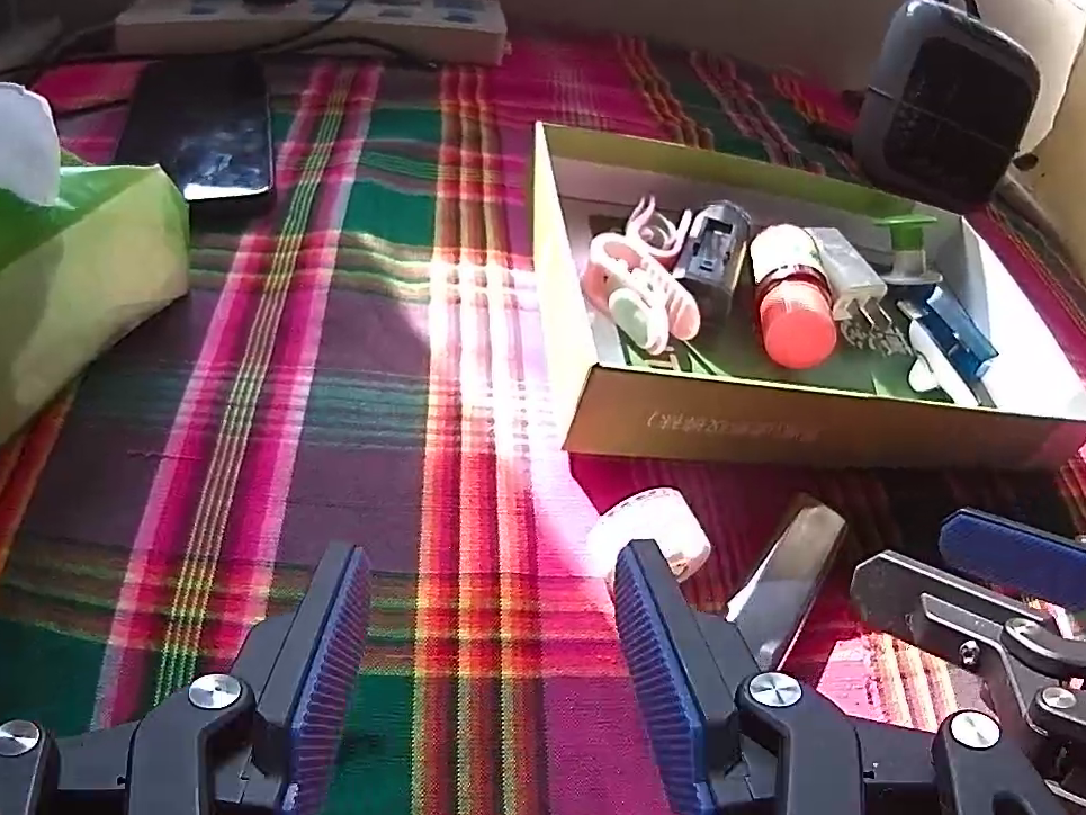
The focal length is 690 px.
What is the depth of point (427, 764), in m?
0.136
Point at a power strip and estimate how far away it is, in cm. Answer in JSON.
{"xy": [299, 16], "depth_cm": 37.2}
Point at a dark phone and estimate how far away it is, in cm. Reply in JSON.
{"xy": [203, 139], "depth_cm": 28.1}
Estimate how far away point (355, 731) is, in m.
0.139
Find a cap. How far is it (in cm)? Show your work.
Position in the image: (646, 513)
Endpoints: (587, 539), (705, 531)
Span in pixels = √((705 - 587)² + (539 - 531)²) = 118 px
Actual span ≈ 2.9 cm
Distance from the camera = focal length · actual span / span in pixels = 690 · 2.9 / 118 = 17.0 cm
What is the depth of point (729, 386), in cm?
17.9
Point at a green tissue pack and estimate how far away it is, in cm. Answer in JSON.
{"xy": [29, 275], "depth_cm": 16.0}
